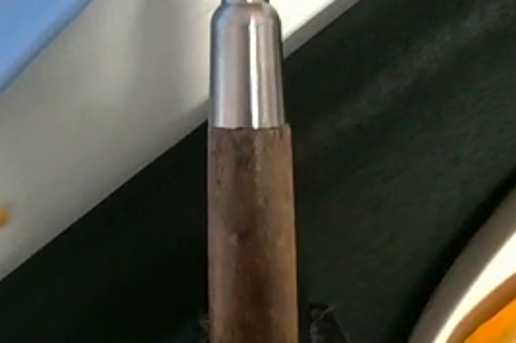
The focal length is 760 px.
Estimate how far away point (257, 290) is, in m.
0.100
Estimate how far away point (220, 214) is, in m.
0.101
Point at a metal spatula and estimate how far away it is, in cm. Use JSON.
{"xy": [251, 247], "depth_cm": 10.0}
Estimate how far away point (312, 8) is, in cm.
13.4
